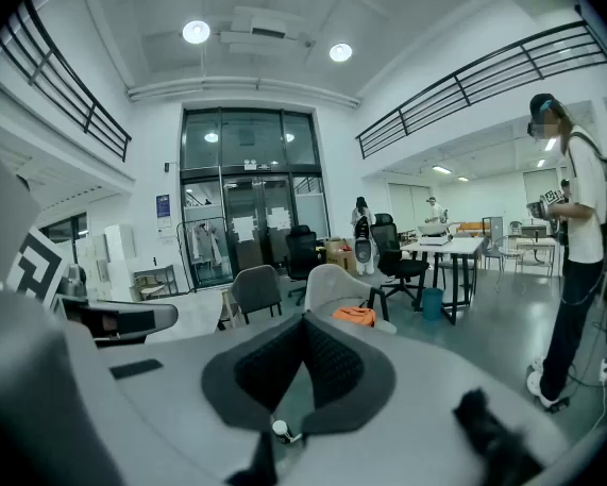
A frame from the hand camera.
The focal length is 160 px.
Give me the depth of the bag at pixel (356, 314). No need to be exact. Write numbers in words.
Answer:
Ninety-six centimetres.
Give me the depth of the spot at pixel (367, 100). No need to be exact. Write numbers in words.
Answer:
Three hundred fifty-four centimetres.
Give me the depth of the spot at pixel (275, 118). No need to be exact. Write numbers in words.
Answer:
Three hundred seventy-six centimetres.
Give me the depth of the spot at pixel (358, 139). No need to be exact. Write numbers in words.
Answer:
Four hundred twenty-three centimetres.
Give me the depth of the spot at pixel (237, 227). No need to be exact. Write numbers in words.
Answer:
Three hundred forty-eight centimetres.
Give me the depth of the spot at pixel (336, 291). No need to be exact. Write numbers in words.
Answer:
One hundred thirteen centimetres.
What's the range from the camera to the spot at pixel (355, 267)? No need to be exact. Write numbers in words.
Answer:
Three hundred forty-four centimetres.
